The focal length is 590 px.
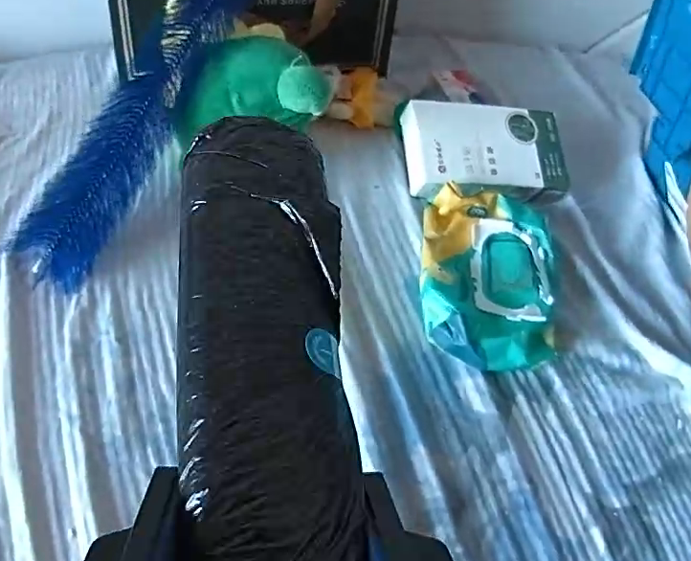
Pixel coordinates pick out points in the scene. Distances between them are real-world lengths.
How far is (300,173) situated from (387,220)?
0.330 m

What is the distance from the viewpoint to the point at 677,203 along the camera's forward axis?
495 mm

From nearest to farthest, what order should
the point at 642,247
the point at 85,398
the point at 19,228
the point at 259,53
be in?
the point at 85,398 → the point at 19,228 → the point at 259,53 → the point at 642,247

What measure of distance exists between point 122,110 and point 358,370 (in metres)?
0.257

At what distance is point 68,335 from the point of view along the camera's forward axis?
14.37 inches

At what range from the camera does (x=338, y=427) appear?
0.366ft

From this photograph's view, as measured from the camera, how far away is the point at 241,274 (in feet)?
0.404

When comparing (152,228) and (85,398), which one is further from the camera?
(152,228)

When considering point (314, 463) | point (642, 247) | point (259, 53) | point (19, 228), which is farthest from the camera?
point (642, 247)

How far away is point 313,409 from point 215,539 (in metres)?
0.031

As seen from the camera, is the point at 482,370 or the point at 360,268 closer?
the point at 482,370

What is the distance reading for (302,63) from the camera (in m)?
0.429

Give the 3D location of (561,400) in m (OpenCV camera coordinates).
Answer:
(0.151, 0.079, 0.384)

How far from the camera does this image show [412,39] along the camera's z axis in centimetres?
68.0

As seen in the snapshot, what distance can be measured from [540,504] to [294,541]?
287 millimetres

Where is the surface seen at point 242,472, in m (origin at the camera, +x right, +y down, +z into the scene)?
(-0.018, 0.034, 0.100)

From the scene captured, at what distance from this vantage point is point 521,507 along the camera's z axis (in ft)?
1.084

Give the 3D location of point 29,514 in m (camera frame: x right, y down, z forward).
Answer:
(-0.180, 0.133, 0.285)

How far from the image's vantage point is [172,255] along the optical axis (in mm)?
420

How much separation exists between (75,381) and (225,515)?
11.49 inches

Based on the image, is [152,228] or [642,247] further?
[642,247]

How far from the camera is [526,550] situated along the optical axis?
31.3cm

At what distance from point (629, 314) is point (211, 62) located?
0.381 metres
